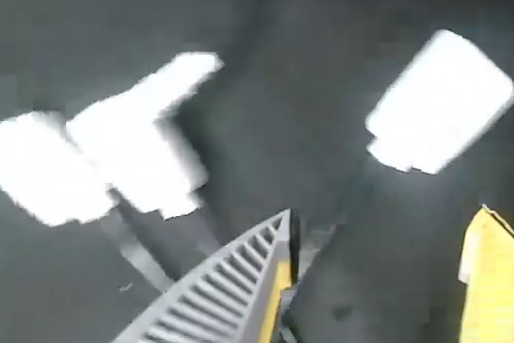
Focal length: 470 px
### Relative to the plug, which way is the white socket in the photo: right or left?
right

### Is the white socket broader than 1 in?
Yep.

